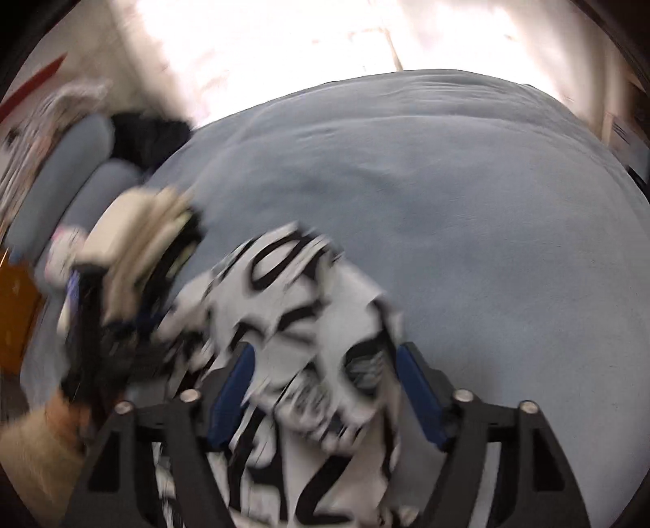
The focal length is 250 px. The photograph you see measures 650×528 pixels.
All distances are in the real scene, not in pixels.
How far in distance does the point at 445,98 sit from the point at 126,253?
669 millimetres

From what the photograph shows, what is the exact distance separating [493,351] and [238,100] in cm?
115.0

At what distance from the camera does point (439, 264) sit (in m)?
0.223

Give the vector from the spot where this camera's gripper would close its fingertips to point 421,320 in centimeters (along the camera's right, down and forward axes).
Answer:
(8.3, -0.1, 7.3)

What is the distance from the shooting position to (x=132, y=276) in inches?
10.30

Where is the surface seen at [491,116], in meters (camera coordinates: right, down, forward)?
(0.325, -0.318, 0.323)

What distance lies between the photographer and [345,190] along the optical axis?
0.313 metres

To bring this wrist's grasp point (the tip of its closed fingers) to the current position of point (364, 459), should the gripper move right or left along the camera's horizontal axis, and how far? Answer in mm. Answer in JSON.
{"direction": "right", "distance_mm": 27}

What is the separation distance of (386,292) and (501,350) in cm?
12.1

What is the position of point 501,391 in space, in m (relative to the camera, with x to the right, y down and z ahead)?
(0.141, 0.090, 0.146)

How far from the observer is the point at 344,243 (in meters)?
0.270

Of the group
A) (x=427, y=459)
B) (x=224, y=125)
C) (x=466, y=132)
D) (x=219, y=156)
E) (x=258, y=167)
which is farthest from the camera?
(x=224, y=125)

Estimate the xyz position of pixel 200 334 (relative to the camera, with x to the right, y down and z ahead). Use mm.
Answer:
(-131, 57, 232)

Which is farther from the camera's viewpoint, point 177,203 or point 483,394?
point 177,203

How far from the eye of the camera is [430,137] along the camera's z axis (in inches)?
12.95

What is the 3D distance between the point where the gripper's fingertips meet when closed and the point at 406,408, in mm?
91

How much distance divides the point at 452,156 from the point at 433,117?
0.491ft

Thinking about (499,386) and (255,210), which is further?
(255,210)

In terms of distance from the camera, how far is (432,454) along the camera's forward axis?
13.4 centimetres

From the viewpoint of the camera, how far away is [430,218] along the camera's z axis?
25.2 centimetres

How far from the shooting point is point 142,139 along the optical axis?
2.376ft

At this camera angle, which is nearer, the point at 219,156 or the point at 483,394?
the point at 483,394

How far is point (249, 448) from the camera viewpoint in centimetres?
16.4

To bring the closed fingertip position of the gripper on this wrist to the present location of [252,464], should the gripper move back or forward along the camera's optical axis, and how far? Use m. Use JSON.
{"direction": "forward", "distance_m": 0.027}

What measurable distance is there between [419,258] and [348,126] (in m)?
0.332

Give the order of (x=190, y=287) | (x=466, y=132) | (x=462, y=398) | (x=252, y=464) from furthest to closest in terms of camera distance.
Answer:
(x=466, y=132)
(x=190, y=287)
(x=252, y=464)
(x=462, y=398)

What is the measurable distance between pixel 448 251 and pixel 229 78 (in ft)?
3.489
